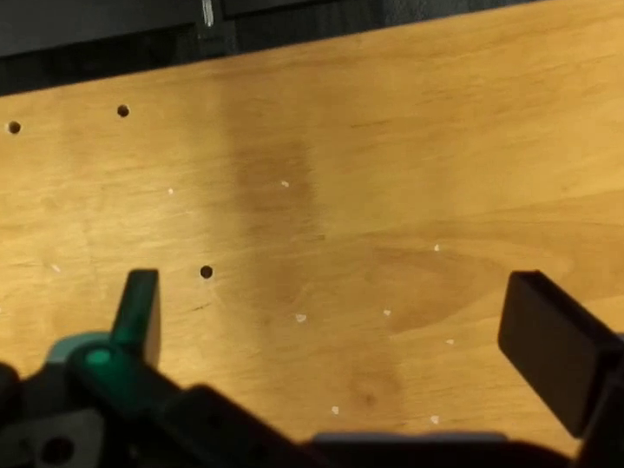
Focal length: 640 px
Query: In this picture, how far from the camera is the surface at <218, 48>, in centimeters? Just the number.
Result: 45.6
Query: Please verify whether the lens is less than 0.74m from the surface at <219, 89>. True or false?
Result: True.
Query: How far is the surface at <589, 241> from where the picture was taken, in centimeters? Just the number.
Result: 49.2
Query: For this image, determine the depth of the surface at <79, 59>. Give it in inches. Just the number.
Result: 18.7
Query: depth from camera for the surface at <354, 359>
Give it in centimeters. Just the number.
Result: 47.4
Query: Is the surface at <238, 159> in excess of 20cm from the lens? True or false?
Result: True.
